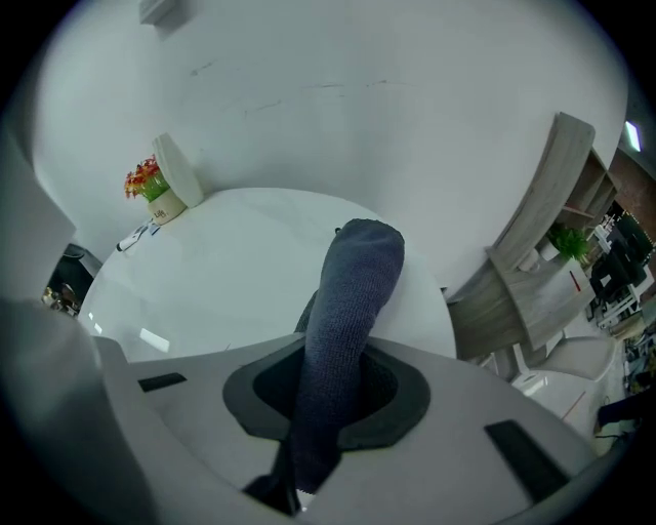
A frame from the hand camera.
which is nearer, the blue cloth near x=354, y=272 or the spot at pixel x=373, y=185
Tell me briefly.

Going with the blue cloth near x=354, y=272.

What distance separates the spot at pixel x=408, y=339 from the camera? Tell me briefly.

It's 4.3in away.

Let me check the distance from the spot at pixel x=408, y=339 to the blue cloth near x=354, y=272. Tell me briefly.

About 3.0in apart.

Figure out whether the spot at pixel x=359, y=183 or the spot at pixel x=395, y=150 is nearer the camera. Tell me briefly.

The spot at pixel x=395, y=150 is in front.

